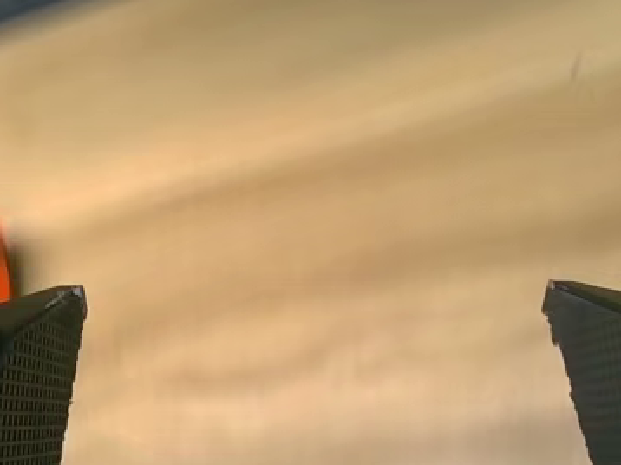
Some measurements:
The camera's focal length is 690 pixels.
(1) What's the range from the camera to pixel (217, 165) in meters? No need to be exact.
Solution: 0.23
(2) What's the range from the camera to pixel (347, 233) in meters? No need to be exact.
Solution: 0.21
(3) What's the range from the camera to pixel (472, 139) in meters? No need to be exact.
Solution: 0.21
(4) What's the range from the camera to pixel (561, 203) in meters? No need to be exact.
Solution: 0.20
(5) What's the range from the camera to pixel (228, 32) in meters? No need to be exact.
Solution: 0.26
